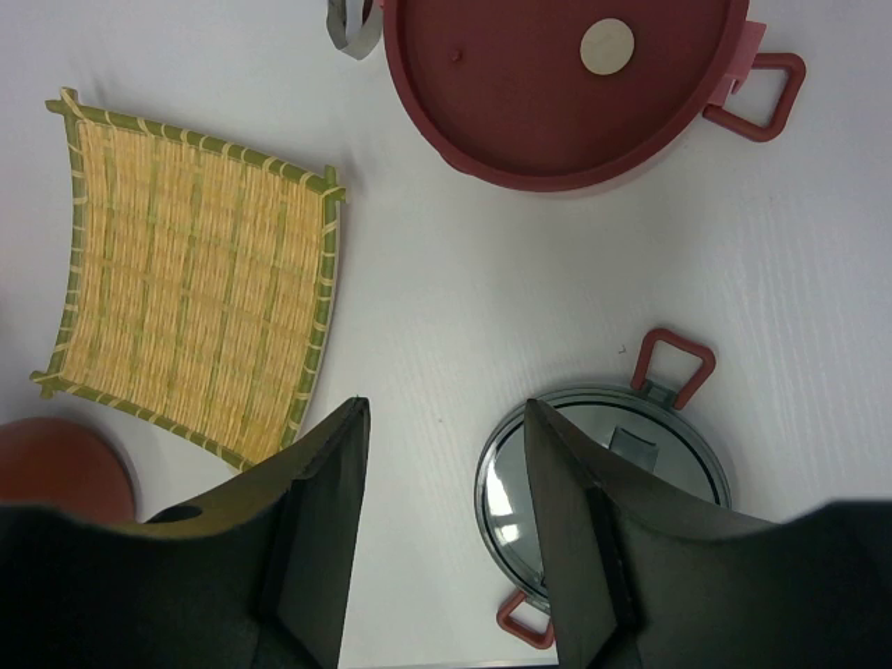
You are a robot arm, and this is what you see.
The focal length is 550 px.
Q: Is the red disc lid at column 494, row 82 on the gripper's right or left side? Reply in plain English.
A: Relative to the gripper, the red disc lid at column 494, row 82 is on the right.
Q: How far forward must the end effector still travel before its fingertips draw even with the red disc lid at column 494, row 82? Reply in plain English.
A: Moving straight along its axis, the tool tip reaches the level of the red disc lid at column 494, row 82 after 155 mm.
